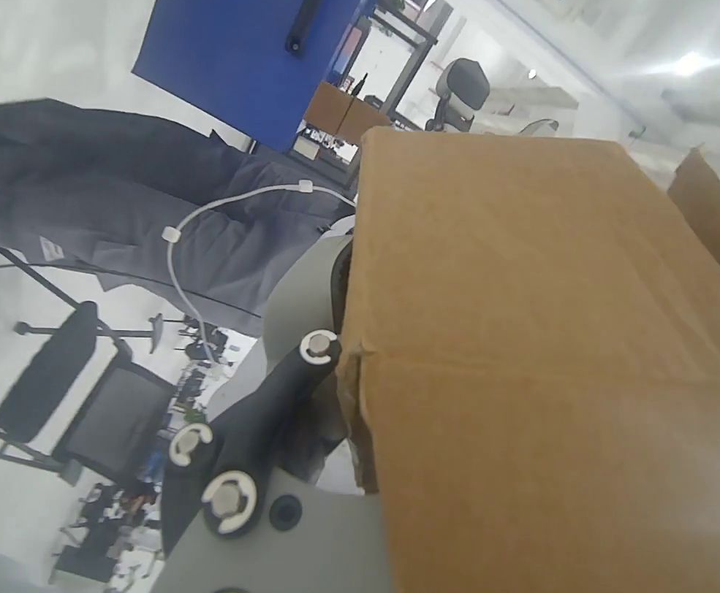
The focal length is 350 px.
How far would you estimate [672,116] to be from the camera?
4543mm

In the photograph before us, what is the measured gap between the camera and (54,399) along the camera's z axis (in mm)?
1212

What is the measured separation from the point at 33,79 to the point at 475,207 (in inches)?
14.53

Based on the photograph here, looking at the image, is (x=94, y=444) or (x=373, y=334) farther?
(x=94, y=444)

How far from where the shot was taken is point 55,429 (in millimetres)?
1446

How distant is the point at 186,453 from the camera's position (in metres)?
0.072

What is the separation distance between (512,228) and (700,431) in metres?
0.058

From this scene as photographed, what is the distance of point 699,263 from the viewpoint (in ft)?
0.274

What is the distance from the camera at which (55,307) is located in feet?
5.650

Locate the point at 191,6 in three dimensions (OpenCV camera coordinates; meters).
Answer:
(-0.226, -0.386, 0.425)

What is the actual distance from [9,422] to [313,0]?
1.440 m

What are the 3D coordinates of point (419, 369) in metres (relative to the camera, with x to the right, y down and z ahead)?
(0.012, 0.014, 0.070)

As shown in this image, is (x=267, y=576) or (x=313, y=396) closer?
(x=267, y=576)

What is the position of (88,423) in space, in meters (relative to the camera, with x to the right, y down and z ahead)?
(-1.054, 0.496, 1.352)

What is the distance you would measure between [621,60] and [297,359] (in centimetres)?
662.4

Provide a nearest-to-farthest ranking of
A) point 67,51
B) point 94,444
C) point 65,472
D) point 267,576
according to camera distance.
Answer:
point 267,576 → point 67,51 → point 65,472 → point 94,444

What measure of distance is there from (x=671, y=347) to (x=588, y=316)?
0.060 ft

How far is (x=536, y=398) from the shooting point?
0.221ft

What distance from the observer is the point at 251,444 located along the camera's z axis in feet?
0.234

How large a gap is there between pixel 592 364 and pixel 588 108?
20.341ft

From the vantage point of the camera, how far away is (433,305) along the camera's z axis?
0.078 m

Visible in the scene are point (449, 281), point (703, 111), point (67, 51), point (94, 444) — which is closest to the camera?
point (449, 281)

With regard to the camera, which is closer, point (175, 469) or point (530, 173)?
point (175, 469)
